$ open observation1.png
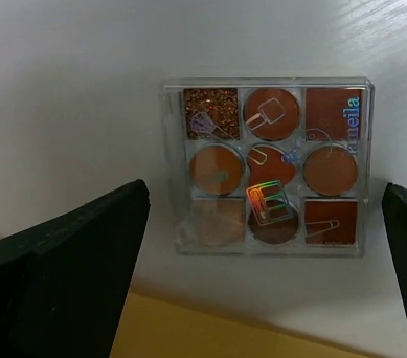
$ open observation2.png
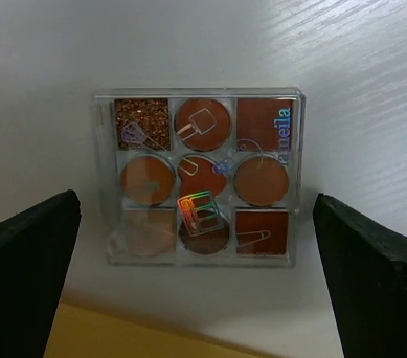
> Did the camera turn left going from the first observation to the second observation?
no
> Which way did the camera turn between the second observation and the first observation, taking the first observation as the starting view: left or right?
right
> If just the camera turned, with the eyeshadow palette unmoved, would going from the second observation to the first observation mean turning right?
no
